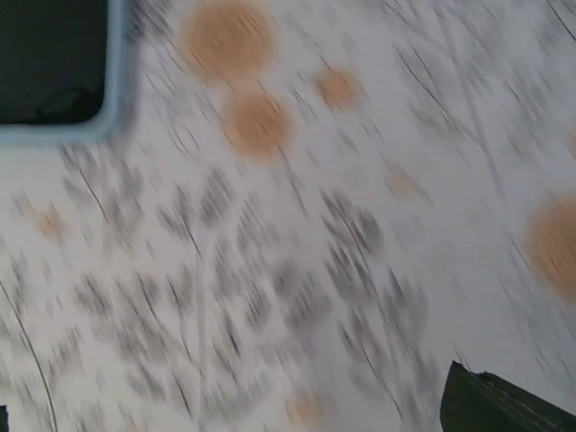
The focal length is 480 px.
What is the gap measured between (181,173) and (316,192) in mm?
58

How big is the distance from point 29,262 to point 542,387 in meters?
0.213

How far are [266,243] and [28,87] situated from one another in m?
0.120

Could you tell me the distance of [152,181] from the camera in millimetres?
198

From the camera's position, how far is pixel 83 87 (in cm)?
19.2

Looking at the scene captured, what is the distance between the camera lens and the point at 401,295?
198mm

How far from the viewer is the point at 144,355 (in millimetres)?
187

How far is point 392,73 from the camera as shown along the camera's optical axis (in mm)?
213

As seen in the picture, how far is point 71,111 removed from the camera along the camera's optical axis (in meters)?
0.190

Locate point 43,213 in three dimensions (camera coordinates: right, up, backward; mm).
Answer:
(-105, 1, -193)

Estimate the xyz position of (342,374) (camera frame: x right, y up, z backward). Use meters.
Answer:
(0.021, -0.063, -0.191)

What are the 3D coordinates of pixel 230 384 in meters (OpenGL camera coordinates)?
(-0.023, -0.068, -0.187)

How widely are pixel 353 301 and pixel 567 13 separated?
0.502 ft

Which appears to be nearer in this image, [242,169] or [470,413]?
[470,413]

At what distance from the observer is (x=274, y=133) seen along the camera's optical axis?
205 millimetres

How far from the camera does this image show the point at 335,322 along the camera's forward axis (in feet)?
0.638

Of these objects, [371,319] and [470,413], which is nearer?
[470,413]

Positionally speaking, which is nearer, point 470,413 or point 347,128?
point 470,413

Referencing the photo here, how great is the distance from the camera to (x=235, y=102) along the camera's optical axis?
206mm

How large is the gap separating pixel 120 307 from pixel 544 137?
189mm
